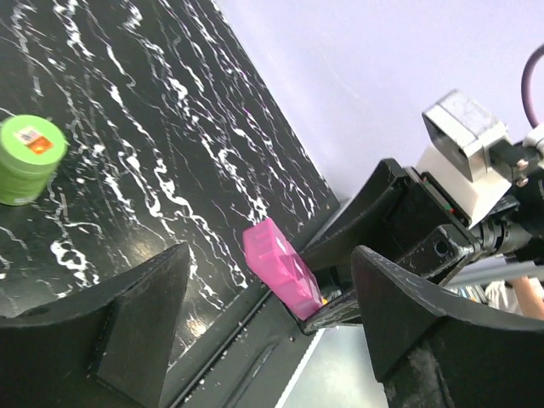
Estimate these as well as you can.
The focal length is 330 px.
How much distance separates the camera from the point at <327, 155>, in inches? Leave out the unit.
34.0
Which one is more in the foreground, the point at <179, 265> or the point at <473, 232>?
point at <179, 265>
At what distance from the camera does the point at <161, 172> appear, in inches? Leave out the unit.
19.7
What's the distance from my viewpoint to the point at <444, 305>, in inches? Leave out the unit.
3.1
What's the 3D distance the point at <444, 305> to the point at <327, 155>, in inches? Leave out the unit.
31.8
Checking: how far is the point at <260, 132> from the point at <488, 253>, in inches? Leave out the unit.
21.3
